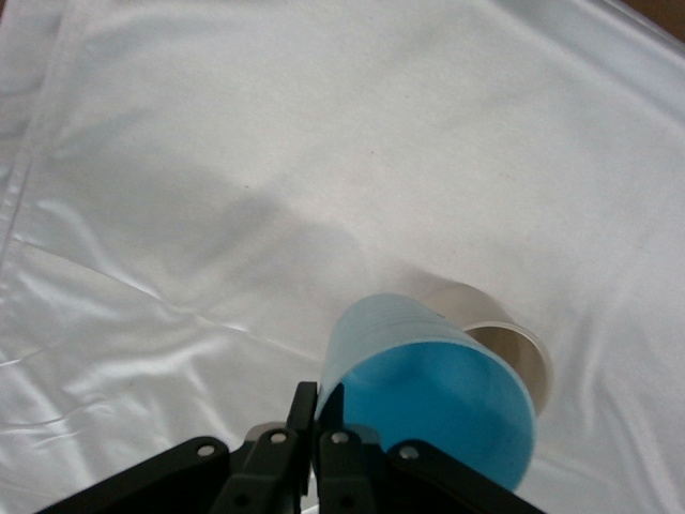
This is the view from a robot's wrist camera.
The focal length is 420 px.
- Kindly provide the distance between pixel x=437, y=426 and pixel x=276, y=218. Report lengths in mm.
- Close to 204 mm.
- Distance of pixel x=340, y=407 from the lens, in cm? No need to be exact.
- Pixel x=340, y=407 sits about 14 cm away.
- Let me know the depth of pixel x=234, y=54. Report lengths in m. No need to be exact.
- The depth is 0.30 m.
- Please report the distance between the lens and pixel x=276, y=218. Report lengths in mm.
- Roughly 335 mm.
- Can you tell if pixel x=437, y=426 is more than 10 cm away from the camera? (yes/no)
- Yes
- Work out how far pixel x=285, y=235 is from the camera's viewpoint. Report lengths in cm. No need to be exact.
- Looks like 34 cm.
